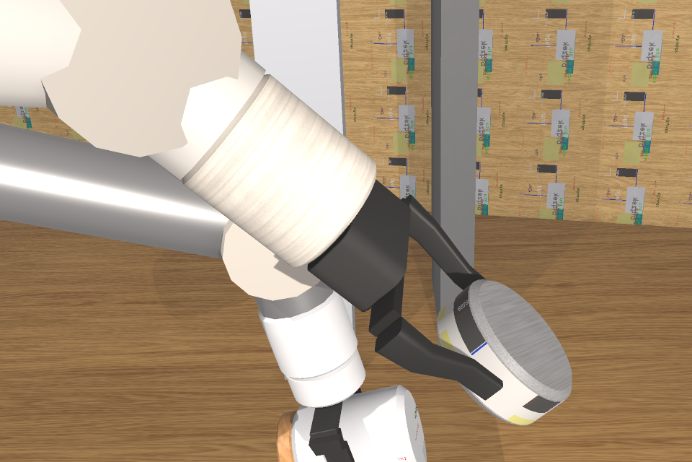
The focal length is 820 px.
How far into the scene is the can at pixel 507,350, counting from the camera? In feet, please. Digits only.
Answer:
1.5
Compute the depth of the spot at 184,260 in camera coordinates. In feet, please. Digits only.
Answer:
10.0
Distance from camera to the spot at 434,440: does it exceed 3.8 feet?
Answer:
Yes.
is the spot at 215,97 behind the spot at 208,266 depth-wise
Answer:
No.
